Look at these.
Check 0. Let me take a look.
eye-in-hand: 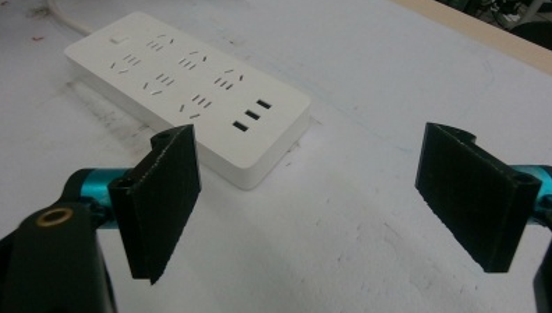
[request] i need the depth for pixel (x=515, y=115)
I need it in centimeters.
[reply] Roughly 27.2 centimetres
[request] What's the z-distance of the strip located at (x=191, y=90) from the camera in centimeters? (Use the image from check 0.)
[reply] Roughly 24.4 centimetres
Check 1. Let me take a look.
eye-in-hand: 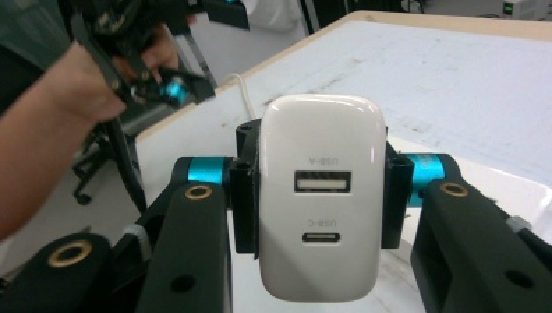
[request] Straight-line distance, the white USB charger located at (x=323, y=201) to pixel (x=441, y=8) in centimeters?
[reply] Roughly 196.7 centimetres
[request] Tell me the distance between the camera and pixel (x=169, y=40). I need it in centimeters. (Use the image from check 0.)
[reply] Roughly 28.3 centimetres
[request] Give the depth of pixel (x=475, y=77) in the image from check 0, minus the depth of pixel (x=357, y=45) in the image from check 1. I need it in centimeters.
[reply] -22.2 centimetres
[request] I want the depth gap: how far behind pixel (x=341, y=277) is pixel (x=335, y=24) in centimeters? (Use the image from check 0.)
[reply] Roughly 16.5 centimetres
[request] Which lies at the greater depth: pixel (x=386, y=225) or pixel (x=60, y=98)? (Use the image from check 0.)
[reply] Pixel (x=60, y=98)
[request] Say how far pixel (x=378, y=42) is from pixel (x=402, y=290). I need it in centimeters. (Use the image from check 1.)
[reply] Roughly 42.1 centimetres
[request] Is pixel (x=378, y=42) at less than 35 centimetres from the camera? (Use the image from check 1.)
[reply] No
